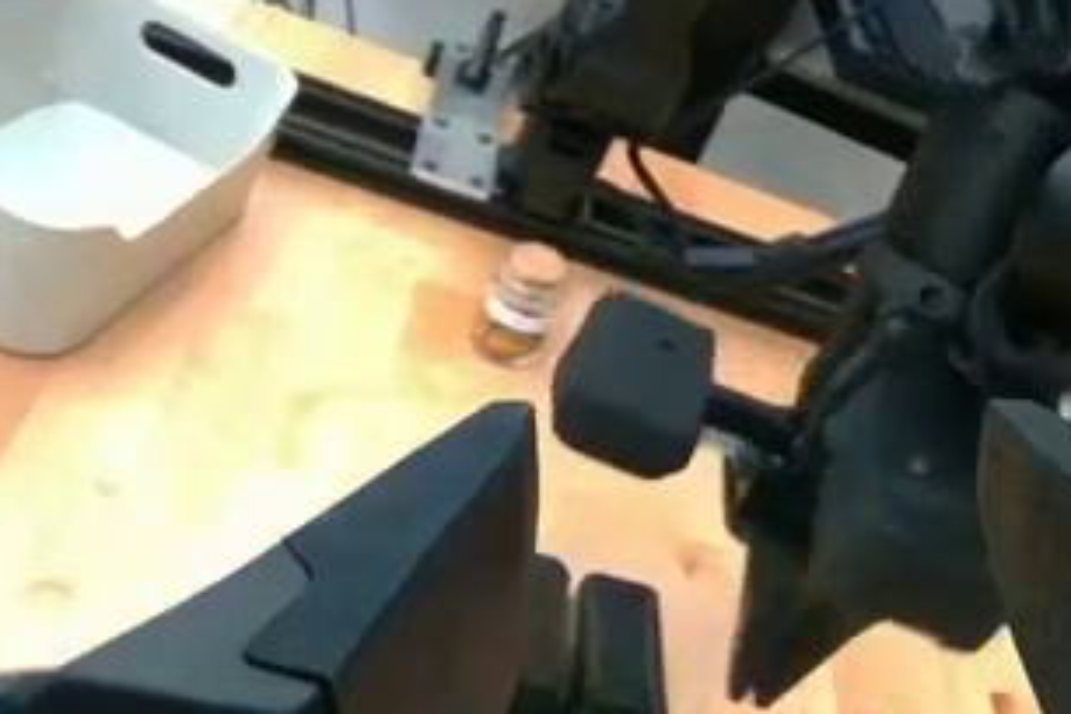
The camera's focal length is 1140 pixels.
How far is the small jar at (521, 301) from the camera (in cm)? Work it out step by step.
Real span ≈ 6.8 cm
Edges: (499, 363), (543, 245)
Span in the image = √((543 - 499)² + (363 - 245)²) = 126 px
Distance = focal length × real span / span in the image = 1140 × 6.8 / 126 = 61.5 cm
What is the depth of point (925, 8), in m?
1.16
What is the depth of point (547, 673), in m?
0.37
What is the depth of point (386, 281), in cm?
62.9
